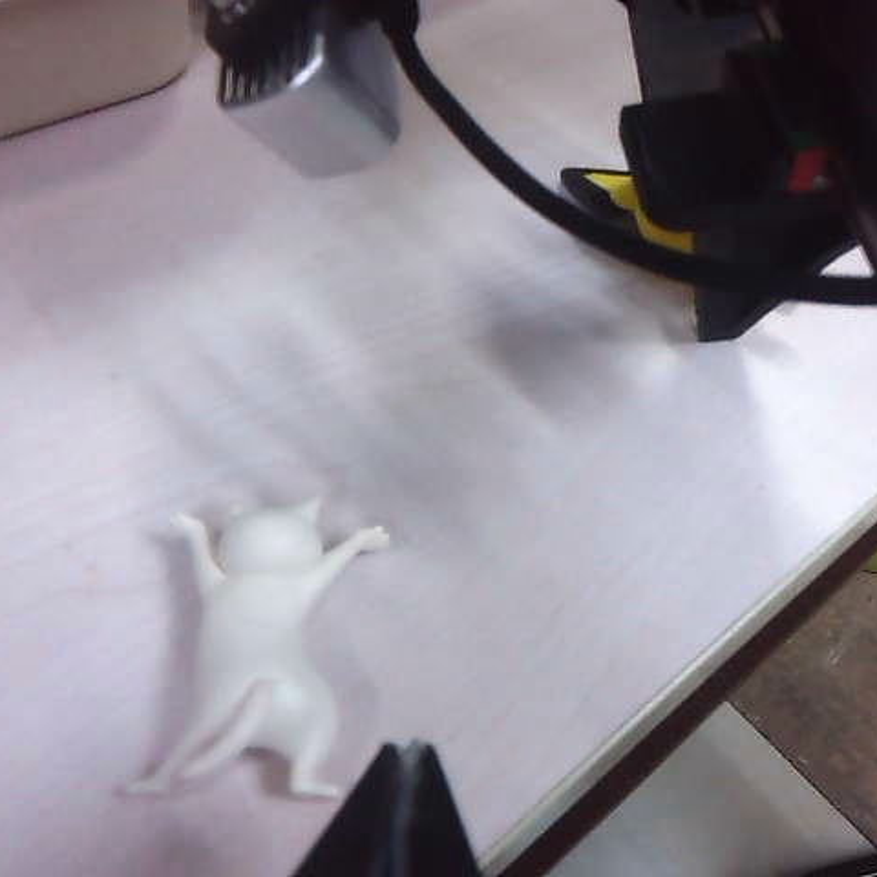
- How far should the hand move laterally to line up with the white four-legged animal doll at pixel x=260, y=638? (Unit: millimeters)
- Something like 32 mm left.
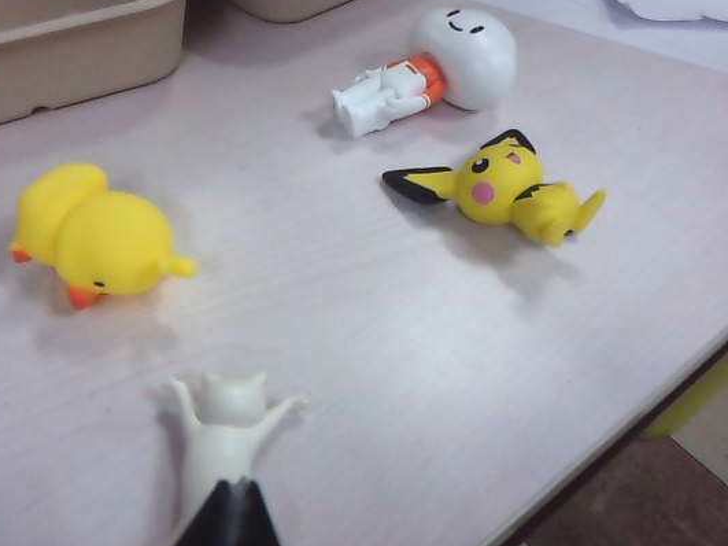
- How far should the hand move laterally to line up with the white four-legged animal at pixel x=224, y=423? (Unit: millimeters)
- Something like 12 mm left.
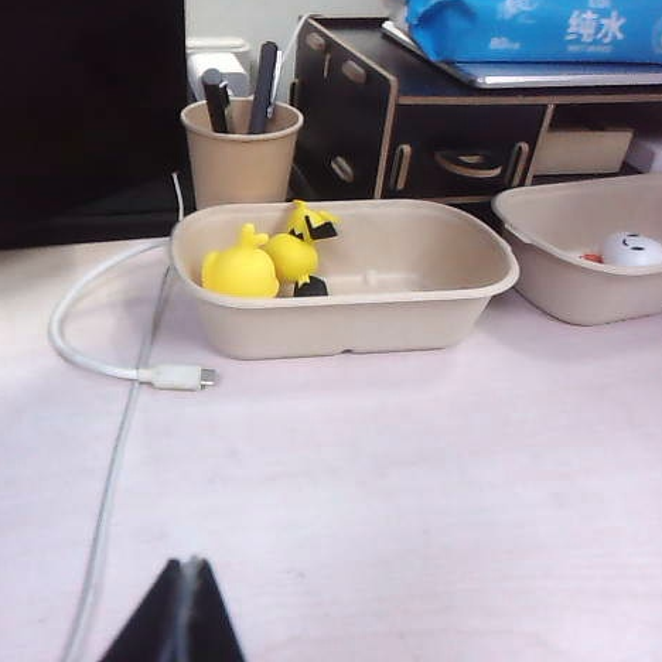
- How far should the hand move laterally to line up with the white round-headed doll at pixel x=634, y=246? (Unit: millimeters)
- Something like 227 mm right.
